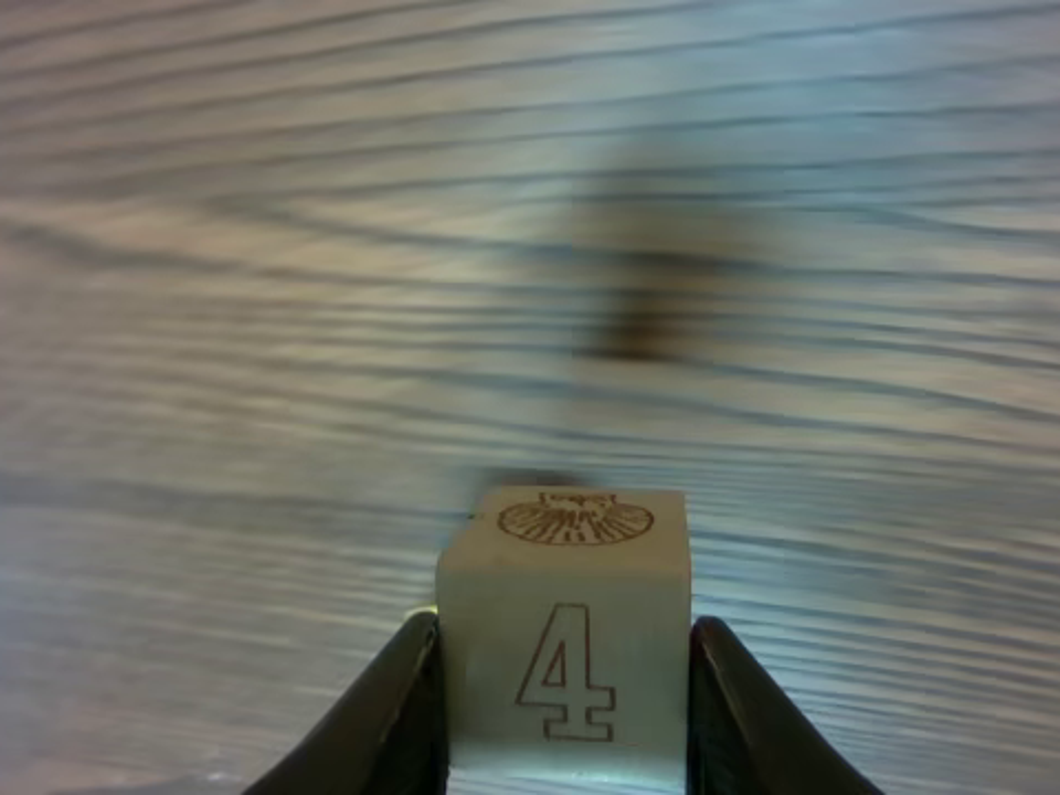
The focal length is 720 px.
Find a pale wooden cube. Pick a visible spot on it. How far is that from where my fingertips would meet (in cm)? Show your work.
Where the fingertips would meet: at (563, 657), depth: about 9.5 cm
Pale wooden cube: at (564, 566), depth: about 8.4 cm
Ahead = object depth - fingertip depth = 8.4 - 9.5 = -1.1 cm
Right of the fingertips: about 0.0 cm
Down from the fingertips: about -1.5 cm
Straight-line distance = sqrt(ahead^2 + right^2 + down^2) = sqrt((-1.1)^2 + 0.0^2 + (-1.5)^2) = 1.9 cm
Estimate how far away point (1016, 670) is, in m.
0.161
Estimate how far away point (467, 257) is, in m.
0.160
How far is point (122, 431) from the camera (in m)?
0.185
